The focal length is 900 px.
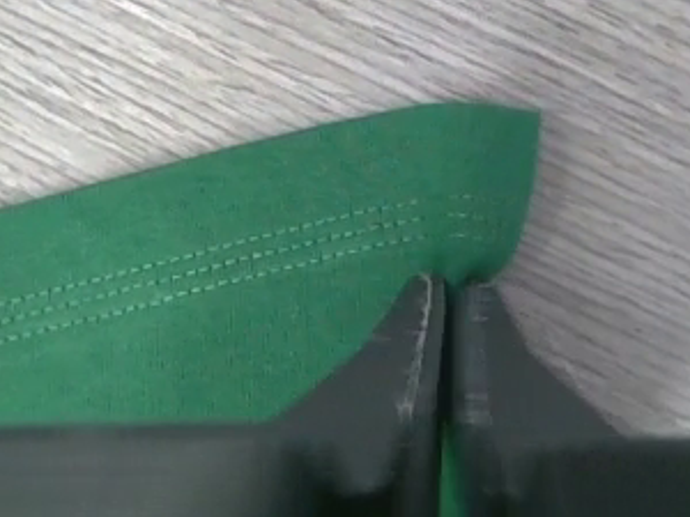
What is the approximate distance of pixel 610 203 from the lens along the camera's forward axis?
0.149 m

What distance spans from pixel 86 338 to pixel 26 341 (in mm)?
11

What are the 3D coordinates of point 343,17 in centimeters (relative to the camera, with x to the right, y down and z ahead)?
(0.0, -4.2, 15.7)

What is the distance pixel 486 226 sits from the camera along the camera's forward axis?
15.2 centimetres

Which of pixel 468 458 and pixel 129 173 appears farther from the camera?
pixel 129 173

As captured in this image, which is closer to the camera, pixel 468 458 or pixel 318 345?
pixel 468 458

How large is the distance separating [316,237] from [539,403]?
7.3 cm

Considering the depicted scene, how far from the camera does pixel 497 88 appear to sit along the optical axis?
0.499ft

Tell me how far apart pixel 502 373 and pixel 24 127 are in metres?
0.107

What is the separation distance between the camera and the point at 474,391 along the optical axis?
96mm

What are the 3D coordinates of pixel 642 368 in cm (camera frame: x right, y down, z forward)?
(5.0, 1.9, 14.8)

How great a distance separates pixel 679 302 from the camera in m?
0.147

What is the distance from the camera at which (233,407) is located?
6.37 inches

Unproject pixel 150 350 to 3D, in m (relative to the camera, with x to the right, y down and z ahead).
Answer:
(-0.033, 0.016, 0.164)

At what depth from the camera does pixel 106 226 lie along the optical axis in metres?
0.165

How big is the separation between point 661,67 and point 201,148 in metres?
0.081

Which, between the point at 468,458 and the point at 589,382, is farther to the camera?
the point at 589,382

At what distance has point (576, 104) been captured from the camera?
15.0 centimetres

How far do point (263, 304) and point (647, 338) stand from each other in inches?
2.60

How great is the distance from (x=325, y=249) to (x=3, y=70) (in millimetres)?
67

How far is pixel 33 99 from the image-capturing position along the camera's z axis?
0.167 meters
